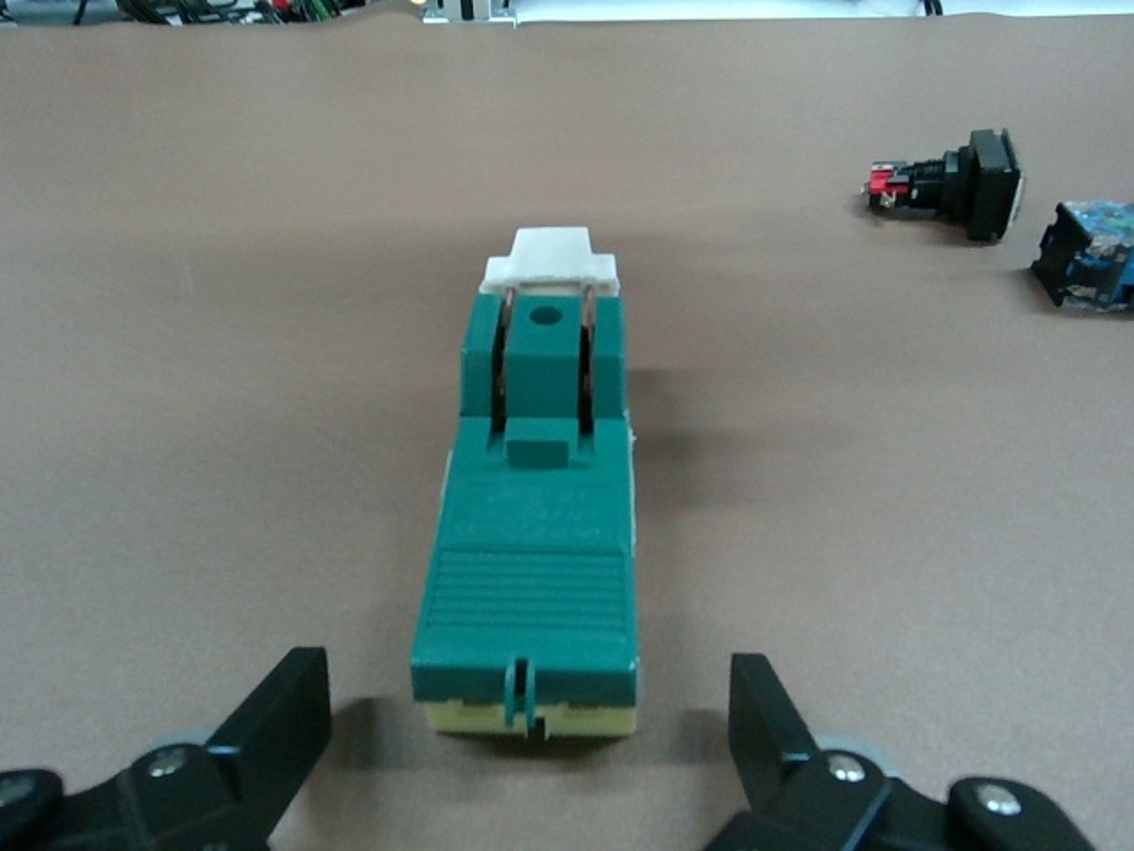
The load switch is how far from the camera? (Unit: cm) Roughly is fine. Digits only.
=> 15
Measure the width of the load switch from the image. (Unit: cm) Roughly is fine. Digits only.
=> 4
